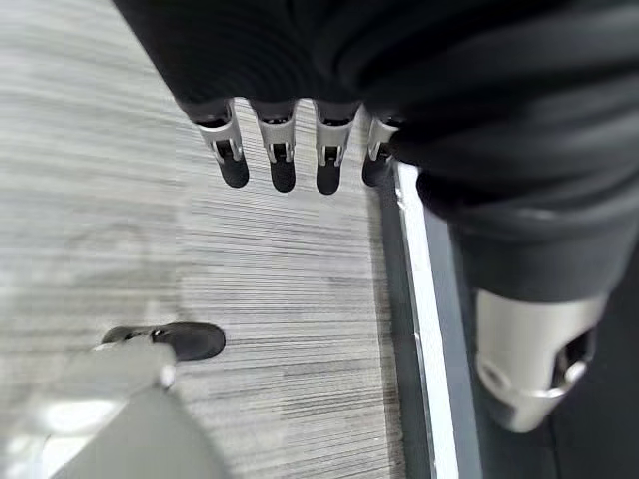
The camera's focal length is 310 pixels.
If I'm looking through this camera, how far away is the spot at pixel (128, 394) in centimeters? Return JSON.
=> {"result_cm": 26.1}
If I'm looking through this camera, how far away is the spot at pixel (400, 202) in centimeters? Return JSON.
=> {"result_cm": 64.7}
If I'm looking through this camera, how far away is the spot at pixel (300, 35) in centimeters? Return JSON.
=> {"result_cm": 6.4}
